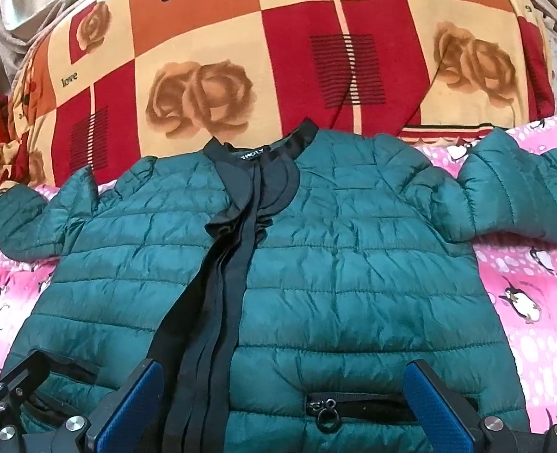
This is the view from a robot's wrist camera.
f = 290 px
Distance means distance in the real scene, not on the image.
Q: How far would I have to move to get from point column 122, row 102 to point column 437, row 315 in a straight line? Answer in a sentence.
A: I get 600 mm.
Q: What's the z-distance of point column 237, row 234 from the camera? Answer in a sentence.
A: I'd say 256 mm.
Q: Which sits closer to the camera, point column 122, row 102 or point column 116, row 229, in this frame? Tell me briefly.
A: Point column 116, row 229, it seems.
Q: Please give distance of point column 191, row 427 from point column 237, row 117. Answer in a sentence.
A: That's roughly 431 mm.
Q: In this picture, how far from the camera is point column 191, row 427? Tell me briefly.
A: Roughly 130 mm from the viewpoint.
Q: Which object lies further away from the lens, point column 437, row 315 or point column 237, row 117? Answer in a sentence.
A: The more distant is point column 237, row 117.
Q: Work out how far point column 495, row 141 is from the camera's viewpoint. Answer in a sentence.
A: I'd say 260 mm.
